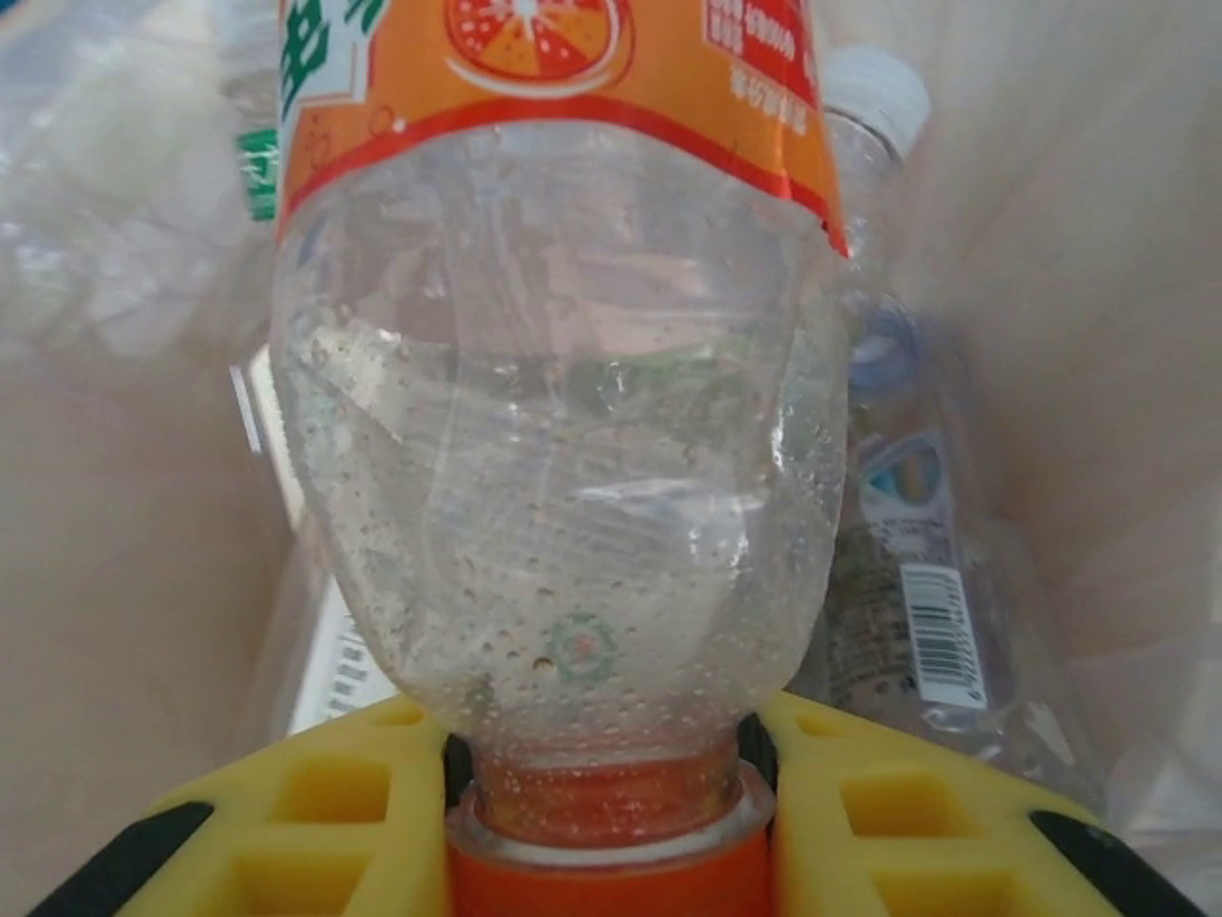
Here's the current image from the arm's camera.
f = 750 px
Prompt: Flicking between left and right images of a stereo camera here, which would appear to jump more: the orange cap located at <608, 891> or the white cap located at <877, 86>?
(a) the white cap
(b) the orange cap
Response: (b) the orange cap

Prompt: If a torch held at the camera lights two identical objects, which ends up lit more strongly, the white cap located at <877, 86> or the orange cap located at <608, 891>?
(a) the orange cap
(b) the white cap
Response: (a) the orange cap

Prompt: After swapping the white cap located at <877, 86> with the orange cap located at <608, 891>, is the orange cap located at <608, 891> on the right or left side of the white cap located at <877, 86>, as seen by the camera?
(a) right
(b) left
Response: (a) right

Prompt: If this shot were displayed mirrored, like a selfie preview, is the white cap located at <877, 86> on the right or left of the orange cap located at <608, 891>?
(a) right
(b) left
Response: (b) left

